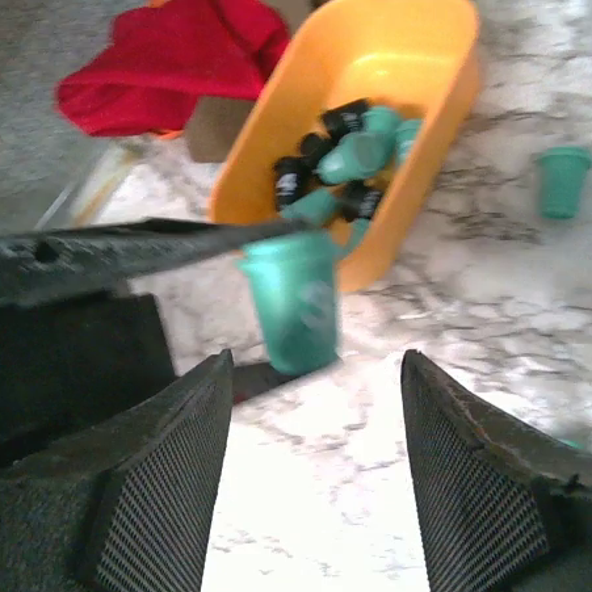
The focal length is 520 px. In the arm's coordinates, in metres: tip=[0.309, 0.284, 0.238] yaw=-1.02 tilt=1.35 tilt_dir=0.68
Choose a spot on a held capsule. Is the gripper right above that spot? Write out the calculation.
Held capsule: at (292, 302)
Where the gripper would land: (487, 462)
Offset right in the picture ≈ -0.012 m
Offset up in the picture ≈ 0.028 m
Picture right, in the arm's axes = (cos(yaw), sin(yaw)) = (cos(-1.02), sin(-1.02)) = (0.523, -0.852)
Picture up, in the arm's axes = (-sin(yaw), cos(yaw)) = (0.852, 0.523)
Move = offset right · picture right + offset up · picture up = -0.012 · (0.523, -0.852) + 0.028 · (0.852, 0.523) = (0.018, 0.025) m
New position = tip + move = (0.309, 0.284) + (0.018, 0.025) = (0.327, 0.309) m
Length of the move = √(0.018² + 0.025²) = 0.031 m
Lined up (within 0.02 m)? 0.031 ≥ 0.02, so no
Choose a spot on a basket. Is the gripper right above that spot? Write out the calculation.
Basket: at (420, 51)
Where the gripper would land: (487, 462)
Offset right in the picture ≈ -0.003 m
Offset up in the picture ≈ 0.333 m
Picture right, in the arm's axes = (cos(yaw), sin(yaw)) = (cos(-1.02), sin(-1.02)) = (0.523, -0.852)
Picture up, in the arm's axes = (-sin(yaw), cos(yaw)) = (0.852, 0.523)
Move = offset right · picture right + offset up · picture up = -0.003 · (0.523, -0.852) + 0.333 · (0.852, 0.523) = (0.282, 0.177) m
New position = tip + move = (0.309, 0.284) + (0.282, 0.177) = (0.591, 0.461) m
Length of the move = √(0.282² + 0.177²) = 0.333 m
Lined up (within 0.02 m)? 0.333 ≥ 0.02, so no
